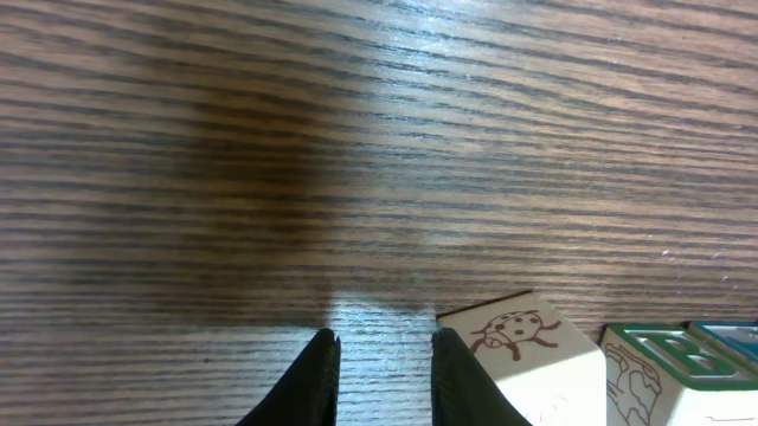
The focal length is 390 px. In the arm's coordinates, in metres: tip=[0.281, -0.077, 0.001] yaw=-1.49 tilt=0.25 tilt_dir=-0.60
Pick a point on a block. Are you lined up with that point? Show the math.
Block: pixel (538, 355)
Spot straight below the gripper: (370, 323)
Gap right in the picture ≈ 0.036 m
Gap up in the picture ≈ 0.003 m
Picture right, in the arm's axes = (cos(yaw), sin(yaw)) = (cos(-1.49), sin(-1.49)) = (0.081, -0.997)
Picture up, in the arm's axes = (-sin(yaw), cos(yaw)) = (0.997, 0.081)
Move = gap right * picture right + gap up * picture up = 0.036 * (0.081, -0.997) + 0.003 * (0.997, 0.081) = (0.006, -0.036) m
Goal = tip + move = (0.281, -0.077) + (0.006, -0.036) = (0.287, -0.113) m
Length of the move = sqrt(0.006^2 + (-0.036)^2) = 0.036 m
Lined up (within 0.02 m)? 0.036 >= 0.02, so no
